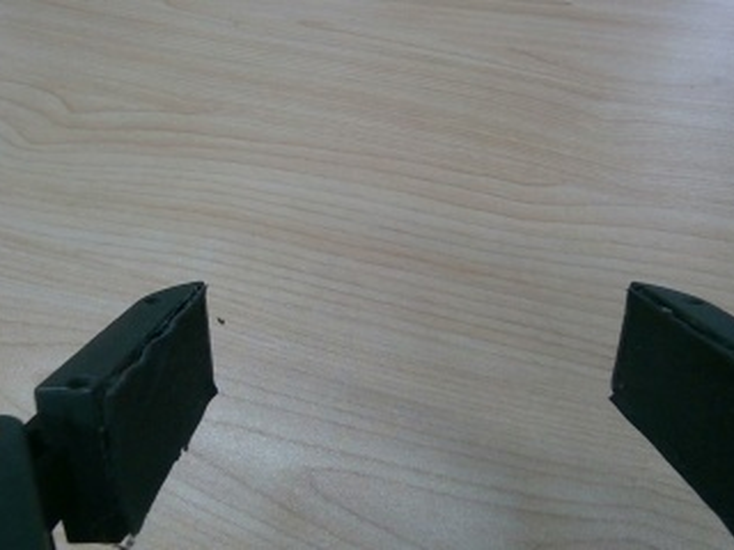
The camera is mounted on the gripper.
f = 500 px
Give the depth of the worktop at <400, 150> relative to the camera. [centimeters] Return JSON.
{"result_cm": 20.7}
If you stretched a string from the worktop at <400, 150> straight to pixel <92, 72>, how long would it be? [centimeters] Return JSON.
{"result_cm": 16.8}
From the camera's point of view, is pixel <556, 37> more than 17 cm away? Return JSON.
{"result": true}
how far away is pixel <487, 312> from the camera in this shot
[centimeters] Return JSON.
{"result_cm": 15.8}
